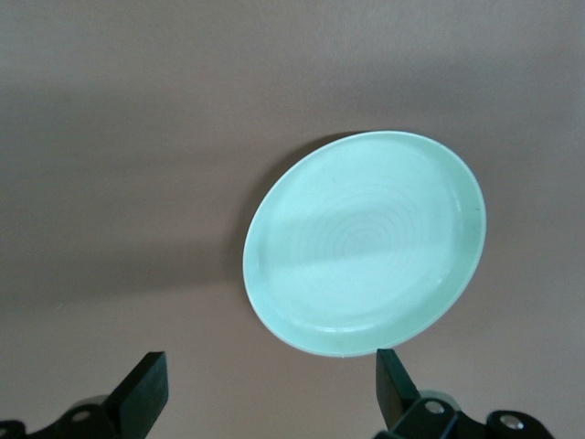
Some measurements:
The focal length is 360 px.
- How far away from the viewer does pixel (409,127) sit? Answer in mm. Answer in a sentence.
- Measured from the camera, pixel (409,127) is 244 mm away.
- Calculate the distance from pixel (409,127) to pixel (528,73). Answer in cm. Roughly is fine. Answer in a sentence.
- The estimated distance from pixel (528,73) to pixel (409,127) is 9 cm.
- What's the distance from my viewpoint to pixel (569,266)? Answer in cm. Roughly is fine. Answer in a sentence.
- From the lens, pixel (569,266) is about 33 cm away.
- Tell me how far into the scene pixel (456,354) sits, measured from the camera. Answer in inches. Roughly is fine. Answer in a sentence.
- Measured from the camera, pixel (456,354) is 14 in away.
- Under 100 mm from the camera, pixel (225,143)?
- No.
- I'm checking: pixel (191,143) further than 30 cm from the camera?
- No.
